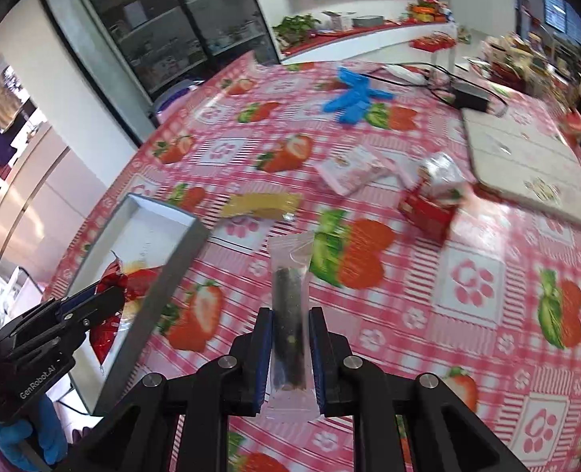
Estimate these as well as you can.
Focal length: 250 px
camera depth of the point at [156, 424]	45 mm
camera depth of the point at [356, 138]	320 mm
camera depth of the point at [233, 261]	263 mm
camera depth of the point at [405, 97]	357 mm
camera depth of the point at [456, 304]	174 mm
